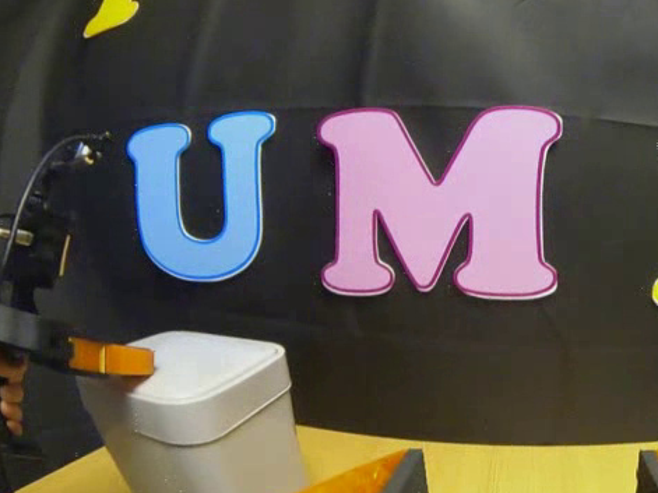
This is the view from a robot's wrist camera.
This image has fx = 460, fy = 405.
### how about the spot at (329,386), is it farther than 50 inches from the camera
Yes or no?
No

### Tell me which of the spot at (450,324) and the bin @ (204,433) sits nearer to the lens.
The bin @ (204,433)

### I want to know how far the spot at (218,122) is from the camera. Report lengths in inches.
29.0 inches

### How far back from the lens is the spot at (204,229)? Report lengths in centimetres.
77.1 centimetres

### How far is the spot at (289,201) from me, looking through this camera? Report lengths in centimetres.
71.6 centimetres

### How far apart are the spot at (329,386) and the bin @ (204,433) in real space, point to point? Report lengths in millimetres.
414 millimetres

